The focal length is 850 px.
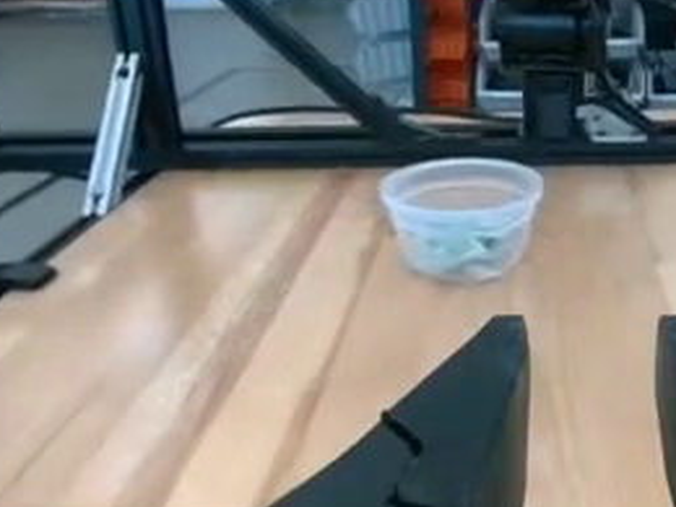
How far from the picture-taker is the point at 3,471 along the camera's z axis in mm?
411

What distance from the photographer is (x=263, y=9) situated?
73.8cm

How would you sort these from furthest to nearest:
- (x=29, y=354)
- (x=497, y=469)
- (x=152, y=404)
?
(x=29, y=354)
(x=152, y=404)
(x=497, y=469)

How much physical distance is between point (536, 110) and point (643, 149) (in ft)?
0.332

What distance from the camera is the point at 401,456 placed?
0.227 ft

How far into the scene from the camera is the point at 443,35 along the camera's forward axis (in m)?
2.748

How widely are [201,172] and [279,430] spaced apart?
16.19 inches

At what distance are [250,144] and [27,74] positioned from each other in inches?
145.90

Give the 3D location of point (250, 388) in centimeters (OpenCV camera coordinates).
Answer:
(-4.1, 6.8, 44.8)

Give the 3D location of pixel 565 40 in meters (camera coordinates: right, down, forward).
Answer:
(0.191, -0.180, 0.682)

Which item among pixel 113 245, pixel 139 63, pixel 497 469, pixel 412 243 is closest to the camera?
pixel 497 469

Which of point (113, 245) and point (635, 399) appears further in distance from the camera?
point (113, 245)

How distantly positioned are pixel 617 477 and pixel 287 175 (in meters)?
0.465

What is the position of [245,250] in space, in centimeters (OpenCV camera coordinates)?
(-6.1, -0.3, 61.1)

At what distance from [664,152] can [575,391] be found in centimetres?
37.4

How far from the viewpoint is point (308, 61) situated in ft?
2.436

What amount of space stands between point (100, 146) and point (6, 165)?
0.139 m

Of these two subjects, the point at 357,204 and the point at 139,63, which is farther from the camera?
the point at 139,63

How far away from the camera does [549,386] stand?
416mm

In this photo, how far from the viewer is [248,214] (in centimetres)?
67.5

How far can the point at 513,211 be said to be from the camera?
0.521 m

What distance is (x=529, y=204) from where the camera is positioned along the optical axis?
1.722ft
